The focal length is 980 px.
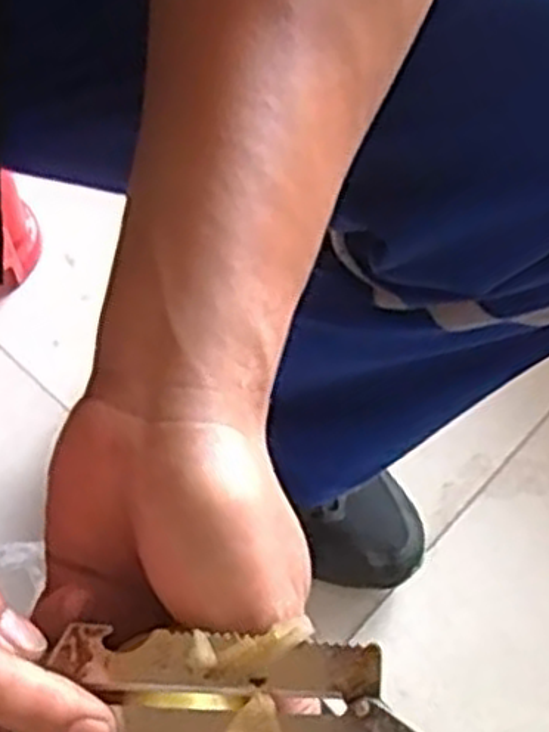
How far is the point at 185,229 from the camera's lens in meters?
0.291

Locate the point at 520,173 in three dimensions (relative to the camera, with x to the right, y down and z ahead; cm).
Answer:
(8.2, -6.3, 36.6)

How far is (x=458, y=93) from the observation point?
1.203ft

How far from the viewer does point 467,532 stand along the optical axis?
83.7 centimetres

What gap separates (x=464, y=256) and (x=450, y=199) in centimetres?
2.1

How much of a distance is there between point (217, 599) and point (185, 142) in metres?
0.132

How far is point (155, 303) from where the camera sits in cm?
29.1

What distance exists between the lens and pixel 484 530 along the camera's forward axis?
2.755 feet

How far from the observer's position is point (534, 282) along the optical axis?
0.387 m

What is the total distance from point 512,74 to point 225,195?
0.121 m

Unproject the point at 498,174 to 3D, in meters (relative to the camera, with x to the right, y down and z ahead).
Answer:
(0.075, -0.063, 0.369)

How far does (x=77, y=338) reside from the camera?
82.9 cm

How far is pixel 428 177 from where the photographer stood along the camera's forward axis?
14.94 inches

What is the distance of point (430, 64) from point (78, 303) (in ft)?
1.726

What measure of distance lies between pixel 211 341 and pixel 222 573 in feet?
0.215

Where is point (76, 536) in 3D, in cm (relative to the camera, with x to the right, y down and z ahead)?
(-6.2, 5.3, 29.9)

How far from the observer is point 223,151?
0.293m

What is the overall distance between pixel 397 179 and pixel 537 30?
6.4 cm
